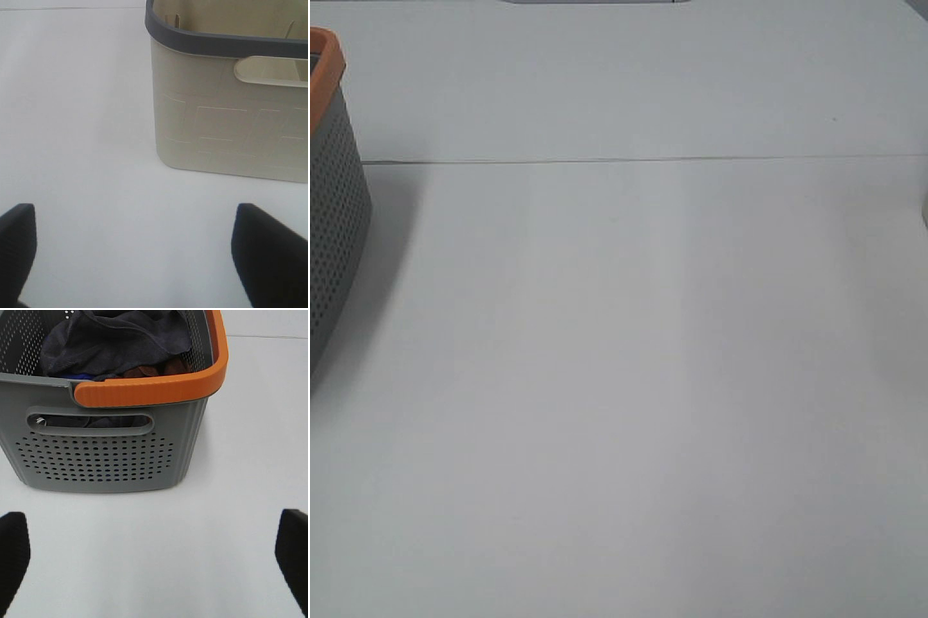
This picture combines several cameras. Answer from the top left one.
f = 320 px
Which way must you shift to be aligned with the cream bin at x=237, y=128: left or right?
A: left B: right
B
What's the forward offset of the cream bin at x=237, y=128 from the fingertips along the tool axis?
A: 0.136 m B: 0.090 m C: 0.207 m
C
